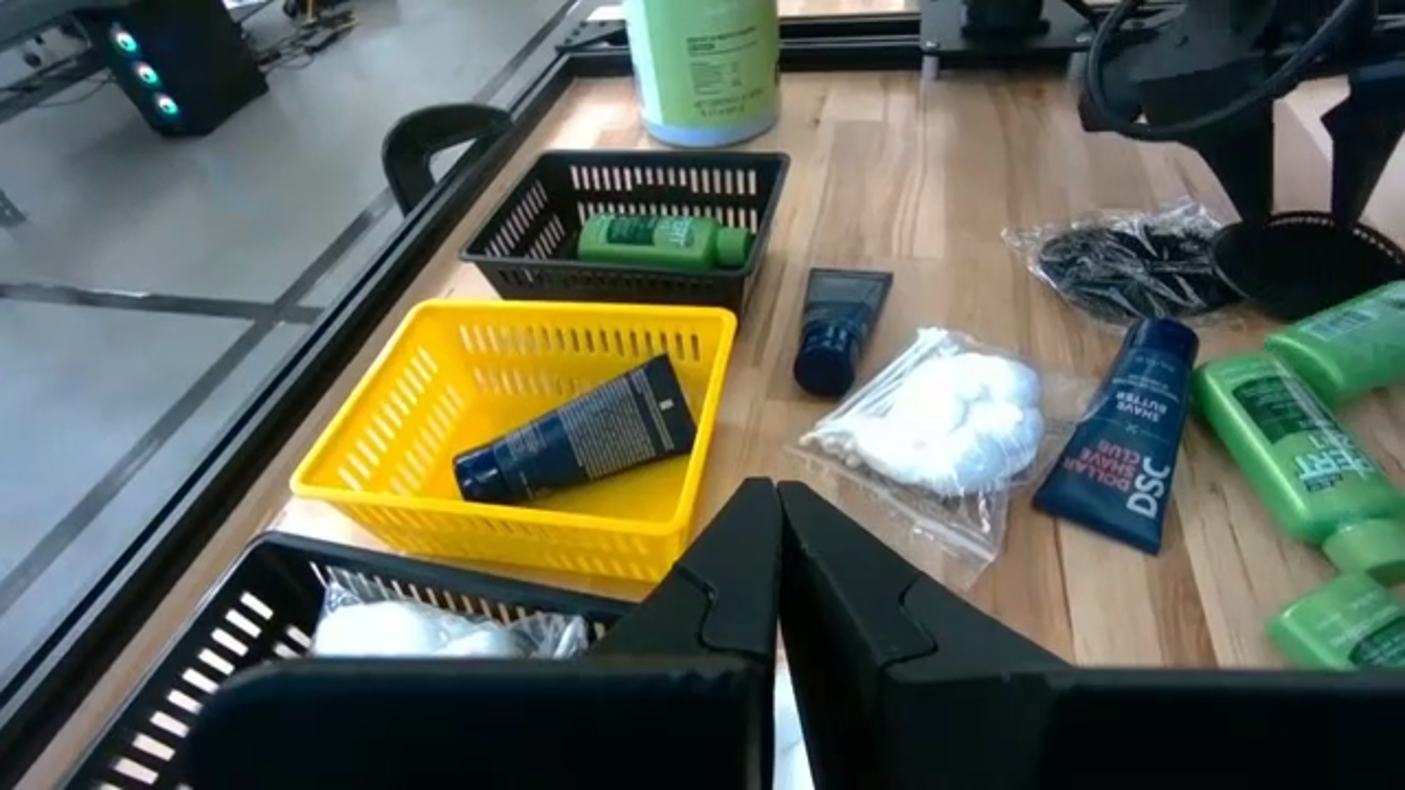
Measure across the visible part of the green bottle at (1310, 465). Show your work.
Actual size ≈ 3.9 cm
Endpoints: (1268, 503), (1347, 433)
Size in pixels = √((1347 − 1268)² + (503 − 433)²) = 106 px
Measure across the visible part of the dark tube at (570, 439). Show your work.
Actual size ≈ 3.3 cm
Endpoints: (556, 409), (590, 478)
Size in pixels = √((590 − 556)² + (478 − 409)²) = 77 px
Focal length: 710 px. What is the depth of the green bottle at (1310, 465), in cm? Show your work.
Distance = focal length × actual size ÷ size in pixels = 710 × 3.9 ÷ 106 = 26.1 cm
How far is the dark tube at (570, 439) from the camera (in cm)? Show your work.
Distance = focal length × actual size ÷ size in pixels = 710 × 3.3 ÷ 77 = 30.4 cm
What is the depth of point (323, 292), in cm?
198.1
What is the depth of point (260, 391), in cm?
36.5
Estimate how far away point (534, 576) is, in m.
0.276
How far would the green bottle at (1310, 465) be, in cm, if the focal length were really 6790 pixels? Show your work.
Distance = focal length × actual size ÷ size in pixels = 6790 × 3.9 ÷ 106 = 249.8 cm
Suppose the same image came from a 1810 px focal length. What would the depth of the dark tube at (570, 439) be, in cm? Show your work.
Distance = focal length × actual size ÷ size in pixels = 1810 × 3.3 ÷ 77 = 77.6 cm
